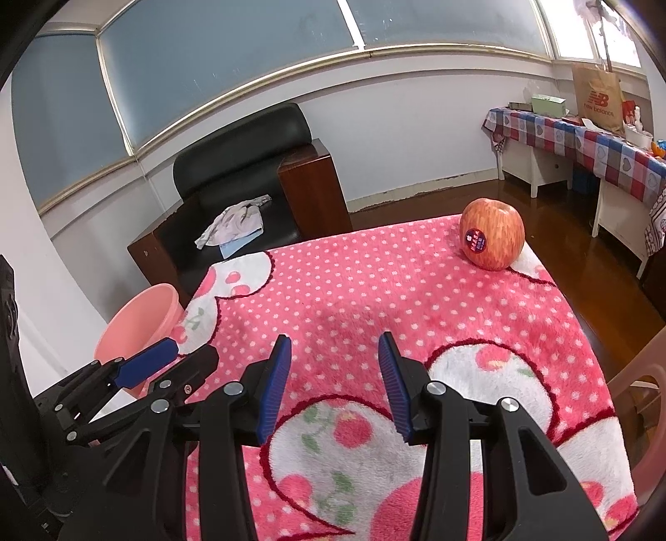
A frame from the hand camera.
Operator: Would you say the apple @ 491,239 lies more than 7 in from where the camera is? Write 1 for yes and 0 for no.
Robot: 1
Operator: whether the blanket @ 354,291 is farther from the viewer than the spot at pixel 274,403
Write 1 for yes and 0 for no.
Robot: 1
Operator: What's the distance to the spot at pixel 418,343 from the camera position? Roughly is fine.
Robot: 9 in
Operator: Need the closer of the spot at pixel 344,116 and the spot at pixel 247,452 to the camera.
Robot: the spot at pixel 247,452
